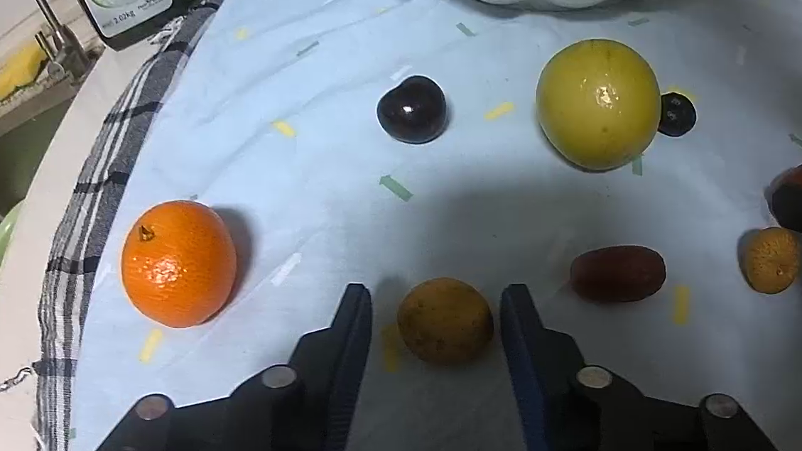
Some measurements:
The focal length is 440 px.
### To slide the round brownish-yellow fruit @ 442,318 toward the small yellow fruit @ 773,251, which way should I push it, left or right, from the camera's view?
right

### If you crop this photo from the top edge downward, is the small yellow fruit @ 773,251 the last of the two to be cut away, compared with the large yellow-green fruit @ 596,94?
yes

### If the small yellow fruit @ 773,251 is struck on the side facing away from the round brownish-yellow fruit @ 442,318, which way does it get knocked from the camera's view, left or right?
left

